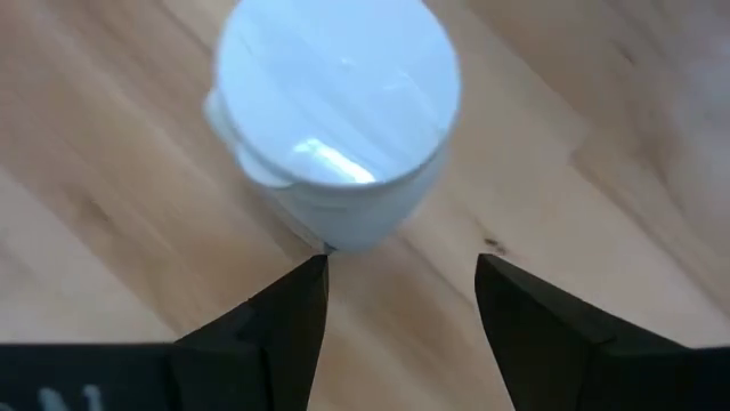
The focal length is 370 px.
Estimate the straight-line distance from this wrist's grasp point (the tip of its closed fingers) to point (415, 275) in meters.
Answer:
0.036

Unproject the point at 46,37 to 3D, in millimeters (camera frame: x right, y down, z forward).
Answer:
(-114, -60, 129)

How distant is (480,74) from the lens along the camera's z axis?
162 millimetres

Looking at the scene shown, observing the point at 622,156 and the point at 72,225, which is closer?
the point at 72,225

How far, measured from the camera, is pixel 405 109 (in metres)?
0.073

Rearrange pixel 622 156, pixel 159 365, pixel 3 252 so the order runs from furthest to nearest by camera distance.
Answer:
pixel 622 156 > pixel 3 252 > pixel 159 365

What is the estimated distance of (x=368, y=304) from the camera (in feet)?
0.453

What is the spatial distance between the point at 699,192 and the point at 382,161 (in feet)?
0.621

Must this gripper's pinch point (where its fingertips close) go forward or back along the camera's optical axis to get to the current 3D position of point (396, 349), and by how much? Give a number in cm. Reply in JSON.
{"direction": "forward", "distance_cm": 2.8}

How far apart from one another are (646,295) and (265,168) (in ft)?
0.575

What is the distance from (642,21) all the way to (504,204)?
0.128 m

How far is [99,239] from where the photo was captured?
0.405ft

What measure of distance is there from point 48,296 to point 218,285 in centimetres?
5.2

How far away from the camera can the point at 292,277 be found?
3.48 inches

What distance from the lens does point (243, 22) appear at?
7.0 cm

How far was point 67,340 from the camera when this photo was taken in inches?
4.62

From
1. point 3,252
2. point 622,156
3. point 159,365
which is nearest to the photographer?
point 159,365

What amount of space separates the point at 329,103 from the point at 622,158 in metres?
0.161

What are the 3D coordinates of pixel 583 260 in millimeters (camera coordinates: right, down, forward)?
(93, 23, 159)

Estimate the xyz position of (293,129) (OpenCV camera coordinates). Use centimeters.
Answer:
(-1.4, -1.5, 7.0)

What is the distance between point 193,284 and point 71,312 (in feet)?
0.124

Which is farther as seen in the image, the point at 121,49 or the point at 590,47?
the point at 590,47

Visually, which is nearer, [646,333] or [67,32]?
[646,333]

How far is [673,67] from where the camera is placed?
0.608 ft

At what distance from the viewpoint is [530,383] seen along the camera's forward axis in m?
0.077

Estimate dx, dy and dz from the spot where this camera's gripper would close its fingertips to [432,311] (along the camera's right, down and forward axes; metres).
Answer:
(0.014, 0.021, 0.033)

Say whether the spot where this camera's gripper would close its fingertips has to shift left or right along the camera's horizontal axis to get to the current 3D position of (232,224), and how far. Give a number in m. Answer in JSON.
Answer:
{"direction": "left", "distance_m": 0.059}
